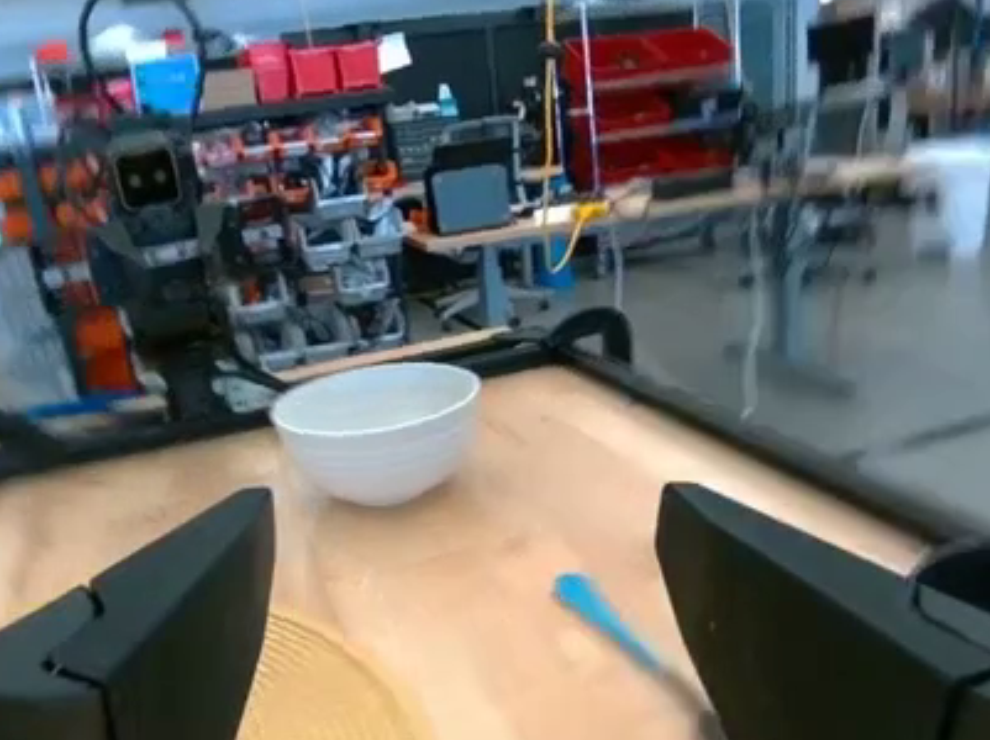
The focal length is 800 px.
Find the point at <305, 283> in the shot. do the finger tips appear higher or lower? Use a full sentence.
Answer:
The finger tips are lower in the shot.
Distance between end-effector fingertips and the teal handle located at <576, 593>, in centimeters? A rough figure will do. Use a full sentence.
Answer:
The teal handle located at <576, 593> lies roughly 34 cm from the fingertips.
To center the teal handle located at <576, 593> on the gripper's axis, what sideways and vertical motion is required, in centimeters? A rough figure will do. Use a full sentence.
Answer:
It's 9 cm to the right and 20 cm down in the gripper's frame.
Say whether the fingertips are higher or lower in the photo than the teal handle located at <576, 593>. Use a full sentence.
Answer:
In the photo, the fingertips appear higher than the teal handle located at <576, 593>.
